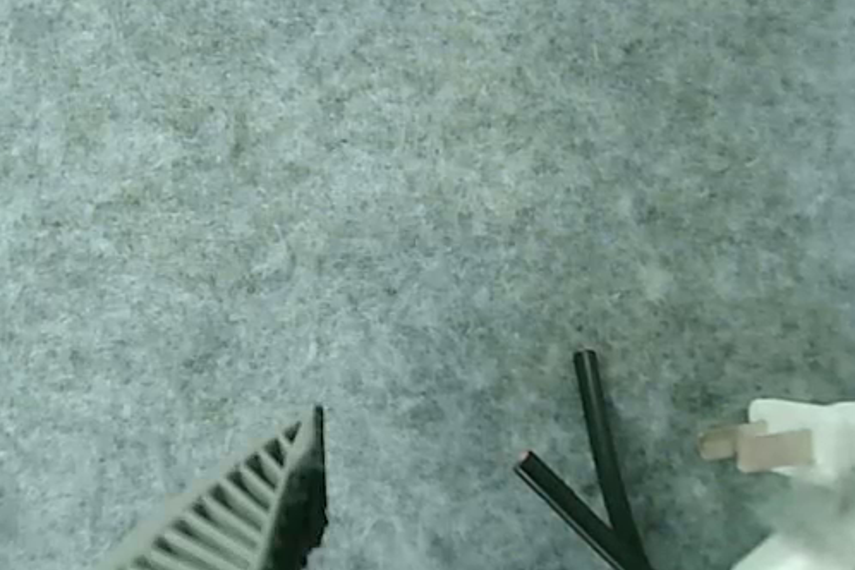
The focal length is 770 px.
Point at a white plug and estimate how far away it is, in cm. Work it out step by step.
Location: (842, 430)
Opposite edges: (822, 405), (822, 486)
Apparent size = 486 - 405 = 81 px
Physical size ~ 1.4 cm
Depth = focal length * physical size / apparent size = 770 * 1.4 / 81 = 13.3 cm
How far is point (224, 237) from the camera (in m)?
0.170
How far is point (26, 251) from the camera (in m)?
0.172
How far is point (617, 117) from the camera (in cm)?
16.8
